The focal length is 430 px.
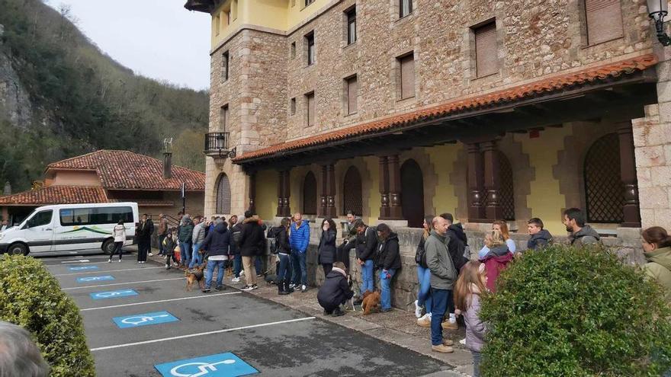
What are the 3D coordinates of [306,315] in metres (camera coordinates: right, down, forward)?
(-0.52, 2.31, 7.79)

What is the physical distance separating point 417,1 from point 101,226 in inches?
680

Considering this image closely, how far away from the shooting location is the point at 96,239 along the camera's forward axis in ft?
66.6

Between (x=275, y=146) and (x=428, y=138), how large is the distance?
7.96 metres

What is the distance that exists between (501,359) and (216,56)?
21.0m

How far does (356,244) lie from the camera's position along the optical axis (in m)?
8.57

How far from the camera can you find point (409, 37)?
13383mm

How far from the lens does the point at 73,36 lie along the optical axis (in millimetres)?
66938

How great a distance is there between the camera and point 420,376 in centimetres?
480

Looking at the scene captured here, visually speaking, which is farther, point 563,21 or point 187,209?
point 187,209

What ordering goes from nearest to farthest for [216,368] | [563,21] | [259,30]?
[216,368] → [563,21] → [259,30]

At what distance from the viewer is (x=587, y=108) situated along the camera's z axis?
26.2ft

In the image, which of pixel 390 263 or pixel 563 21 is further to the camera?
pixel 563 21

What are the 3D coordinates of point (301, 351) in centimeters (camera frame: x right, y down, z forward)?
(-46, 221, 580)

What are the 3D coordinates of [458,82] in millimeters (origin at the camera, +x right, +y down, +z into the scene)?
(3399, -2925, 11844)

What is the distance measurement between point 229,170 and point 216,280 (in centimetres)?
934

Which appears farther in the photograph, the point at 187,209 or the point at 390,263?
the point at 187,209

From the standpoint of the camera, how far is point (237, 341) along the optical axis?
6.30 metres

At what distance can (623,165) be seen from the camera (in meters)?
7.51

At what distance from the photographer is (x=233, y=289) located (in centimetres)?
1058

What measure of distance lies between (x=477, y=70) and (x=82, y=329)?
11043 mm

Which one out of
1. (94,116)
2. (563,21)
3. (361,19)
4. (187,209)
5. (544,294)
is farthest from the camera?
(94,116)

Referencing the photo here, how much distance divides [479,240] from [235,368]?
5.63 metres
